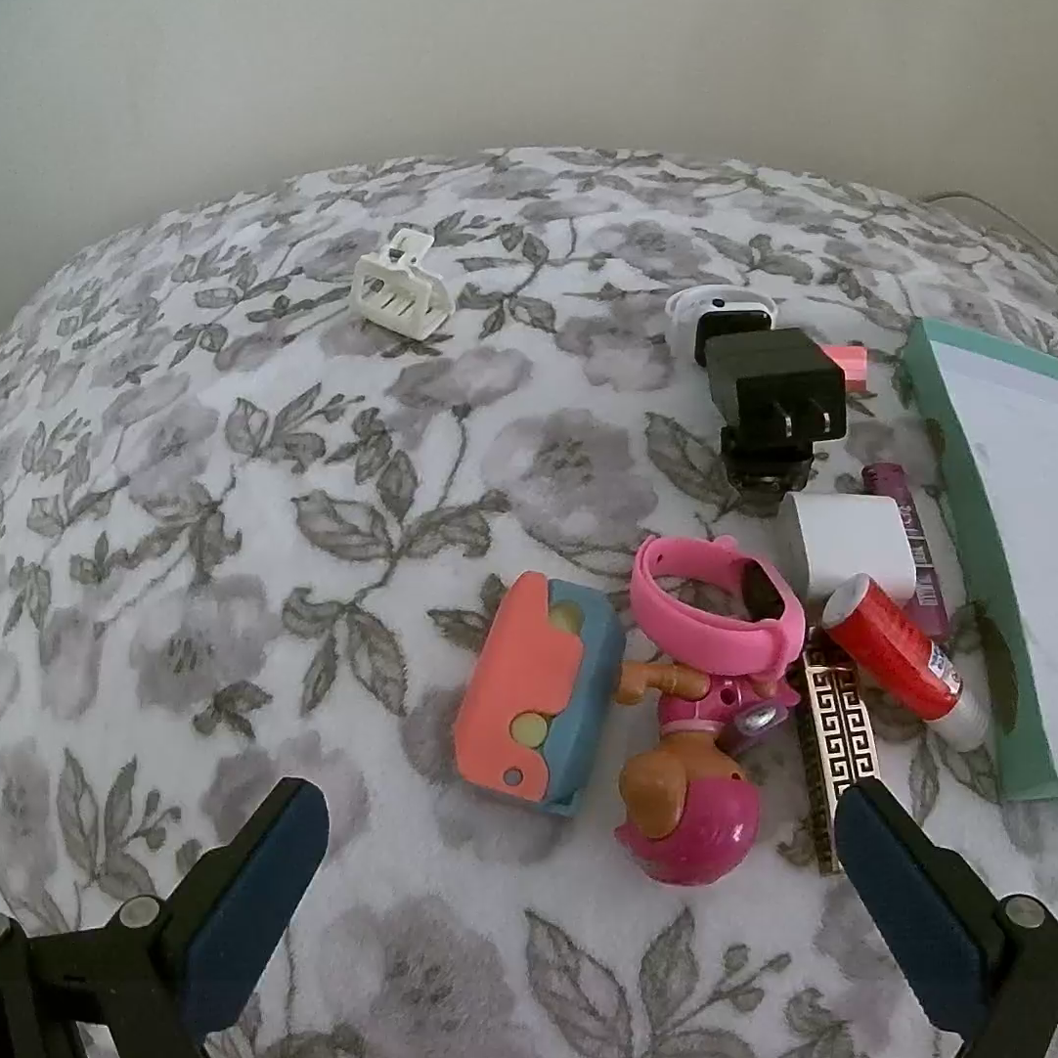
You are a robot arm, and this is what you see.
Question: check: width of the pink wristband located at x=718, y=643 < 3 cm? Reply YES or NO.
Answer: NO

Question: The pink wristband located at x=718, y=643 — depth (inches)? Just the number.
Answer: 6

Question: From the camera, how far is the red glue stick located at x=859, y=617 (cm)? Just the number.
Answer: 17

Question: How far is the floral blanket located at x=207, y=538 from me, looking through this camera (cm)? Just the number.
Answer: 23

